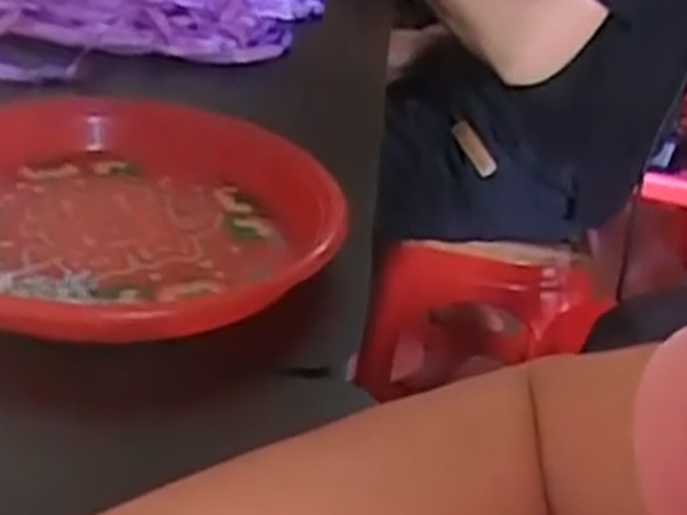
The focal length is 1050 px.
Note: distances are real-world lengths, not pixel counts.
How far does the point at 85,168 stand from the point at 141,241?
0.249ft

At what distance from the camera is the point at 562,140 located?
115.4 centimetres

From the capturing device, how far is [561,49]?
1.077 meters

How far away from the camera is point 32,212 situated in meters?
0.552

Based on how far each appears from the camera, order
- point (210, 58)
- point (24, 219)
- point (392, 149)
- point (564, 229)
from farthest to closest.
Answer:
point (564, 229) → point (392, 149) → point (210, 58) → point (24, 219)

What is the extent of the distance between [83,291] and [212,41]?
359 millimetres

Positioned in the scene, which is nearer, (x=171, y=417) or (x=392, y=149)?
(x=171, y=417)

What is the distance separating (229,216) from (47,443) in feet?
0.530

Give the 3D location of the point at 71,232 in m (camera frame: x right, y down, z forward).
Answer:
(-0.143, -0.013, 0.550)

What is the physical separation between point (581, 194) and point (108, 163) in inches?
30.00

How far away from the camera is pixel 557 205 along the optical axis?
1.224 m

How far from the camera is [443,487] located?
31.2 centimetres

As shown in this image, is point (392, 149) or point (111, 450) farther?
point (392, 149)

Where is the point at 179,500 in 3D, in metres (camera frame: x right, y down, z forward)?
(-0.046, 0.068, 0.291)

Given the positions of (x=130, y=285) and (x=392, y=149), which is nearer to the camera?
(x=130, y=285)

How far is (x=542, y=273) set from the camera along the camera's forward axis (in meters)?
1.293

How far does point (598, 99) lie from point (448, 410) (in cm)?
86.1

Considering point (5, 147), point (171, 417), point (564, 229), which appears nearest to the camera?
point (171, 417)

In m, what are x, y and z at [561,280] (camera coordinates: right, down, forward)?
(0.266, 0.029, 1.299)

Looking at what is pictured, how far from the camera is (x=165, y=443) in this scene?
1.574 feet

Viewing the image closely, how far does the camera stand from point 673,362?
0.310 metres

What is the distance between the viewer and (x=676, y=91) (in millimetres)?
1236

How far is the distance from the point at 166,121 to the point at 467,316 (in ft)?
3.388
